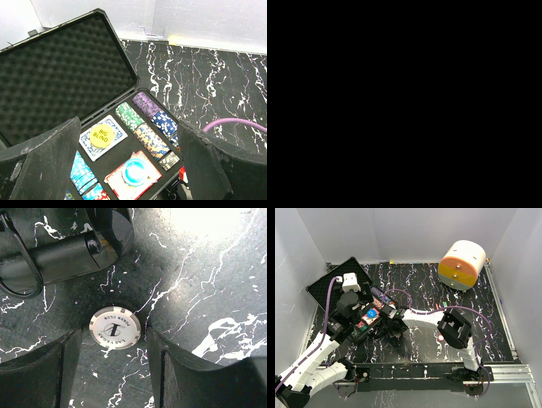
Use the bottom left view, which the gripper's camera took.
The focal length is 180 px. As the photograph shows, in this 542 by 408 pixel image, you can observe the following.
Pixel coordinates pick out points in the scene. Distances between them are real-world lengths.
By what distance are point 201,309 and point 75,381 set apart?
141mm

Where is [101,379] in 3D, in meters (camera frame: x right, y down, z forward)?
(-0.033, 0.072, 0.184)

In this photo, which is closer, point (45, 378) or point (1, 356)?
point (45, 378)

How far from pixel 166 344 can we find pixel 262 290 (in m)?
0.086

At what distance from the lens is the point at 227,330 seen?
0.501 feet

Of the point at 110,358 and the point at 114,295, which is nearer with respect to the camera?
the point at 114,295

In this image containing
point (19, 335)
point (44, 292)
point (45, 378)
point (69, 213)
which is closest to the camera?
point (45, 378)

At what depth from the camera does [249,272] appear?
12.8cm

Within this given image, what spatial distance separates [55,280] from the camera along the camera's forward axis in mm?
112

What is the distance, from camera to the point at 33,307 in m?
0.140

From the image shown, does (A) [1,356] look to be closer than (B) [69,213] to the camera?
No

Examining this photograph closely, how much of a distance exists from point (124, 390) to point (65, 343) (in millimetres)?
114

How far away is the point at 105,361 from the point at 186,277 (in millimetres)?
104

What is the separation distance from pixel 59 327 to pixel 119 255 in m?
0.083

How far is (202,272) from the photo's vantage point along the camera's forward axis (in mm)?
127

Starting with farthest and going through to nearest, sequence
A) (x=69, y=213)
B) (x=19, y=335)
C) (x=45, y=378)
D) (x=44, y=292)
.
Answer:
(x=19, y=335)
(x=44, y=292)
(x=69, y=213)
(x=45, y=378)

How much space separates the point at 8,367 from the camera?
0.204 feet

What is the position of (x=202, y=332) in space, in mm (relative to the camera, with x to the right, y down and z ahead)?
(56, 20, 154)

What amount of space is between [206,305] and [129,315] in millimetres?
58

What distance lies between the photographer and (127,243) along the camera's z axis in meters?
0.102

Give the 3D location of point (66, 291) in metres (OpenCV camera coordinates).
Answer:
(-0.049, -0.012, 0.133)

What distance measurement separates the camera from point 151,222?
0.363 ft

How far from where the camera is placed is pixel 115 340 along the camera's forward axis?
15.1cm
